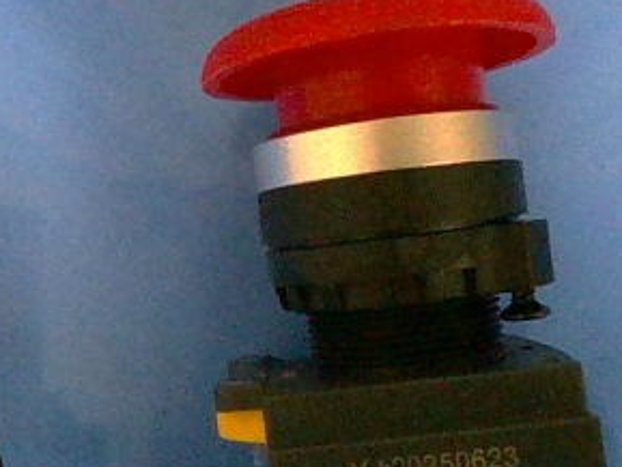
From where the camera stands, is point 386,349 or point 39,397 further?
point 39,397

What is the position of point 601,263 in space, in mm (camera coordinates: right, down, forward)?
(40, 4, 121)

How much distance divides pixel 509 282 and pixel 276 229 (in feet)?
0.079

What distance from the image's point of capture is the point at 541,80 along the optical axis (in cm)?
12.3

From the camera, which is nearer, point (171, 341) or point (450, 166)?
point (450, 166)

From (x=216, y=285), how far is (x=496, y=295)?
0.141 ft

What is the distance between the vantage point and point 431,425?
83mm

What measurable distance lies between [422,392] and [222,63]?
0.127 feet

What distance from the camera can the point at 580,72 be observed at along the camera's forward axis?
12.3 centimetres

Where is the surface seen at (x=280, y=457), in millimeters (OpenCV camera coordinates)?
(-3, 22, 83)

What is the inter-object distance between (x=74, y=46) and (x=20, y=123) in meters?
0.013

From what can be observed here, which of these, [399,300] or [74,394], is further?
[74,394]

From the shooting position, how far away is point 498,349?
0.295 feet

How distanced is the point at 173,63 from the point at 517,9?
0.053m

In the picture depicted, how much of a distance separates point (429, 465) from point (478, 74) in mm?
40

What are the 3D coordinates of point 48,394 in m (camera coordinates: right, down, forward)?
(-0.037, 0.022, 0.117)

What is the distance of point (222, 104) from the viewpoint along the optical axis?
12.1 centimetres

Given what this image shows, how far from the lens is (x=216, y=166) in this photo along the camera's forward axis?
0.393 ft

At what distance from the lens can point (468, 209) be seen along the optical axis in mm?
86

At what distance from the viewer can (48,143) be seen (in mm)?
120

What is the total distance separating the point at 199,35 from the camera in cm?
12.2
